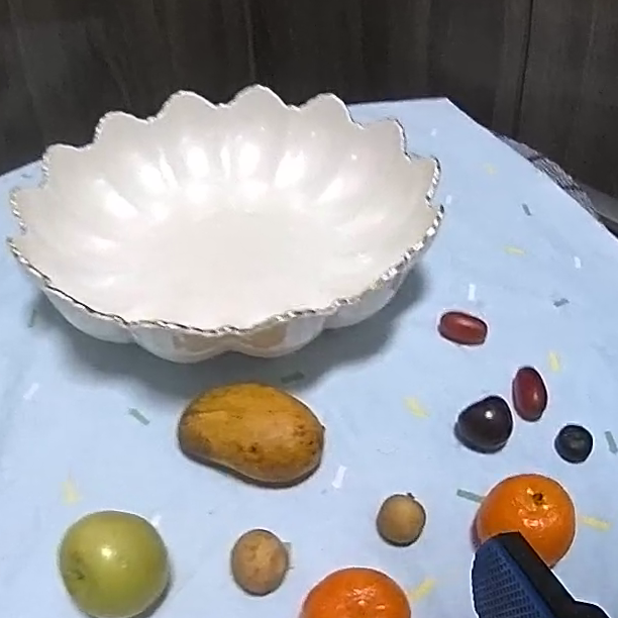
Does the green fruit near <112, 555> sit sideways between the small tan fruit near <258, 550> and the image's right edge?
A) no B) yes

A

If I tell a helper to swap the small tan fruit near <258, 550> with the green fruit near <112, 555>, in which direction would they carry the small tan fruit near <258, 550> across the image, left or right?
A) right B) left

B

